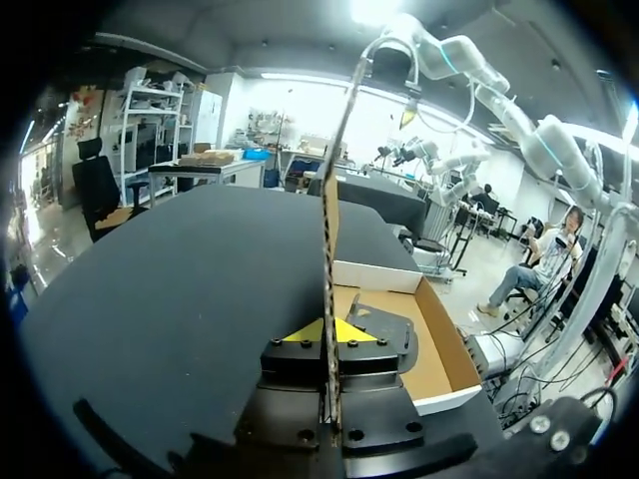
Q: the spot at pixel [441, 208] or the phone stand at [384, 330] nearer to camera
Answer in a sentence.
A: The phone stand at [384, 330] is the nearer one.
Q: Measure how far the spot at pixel [441, 208] and the spot at pixel [285, 81] are from each other. Tell me briefly.
A: roughly 418 centimetres
Q: Which has the lower depth value, the spot at pixel [285, 81] or the spot at pixel [440, 378]? Answer in a sentence.
A: That would be the spot at pixel [440, 378].
Q: From the camera's point of view, is the spot at pixel [210, 91] or the spot at pixel [166, 169] farther away? Answer in a sentence.
A: That would be the spot at pixel [210, 91].
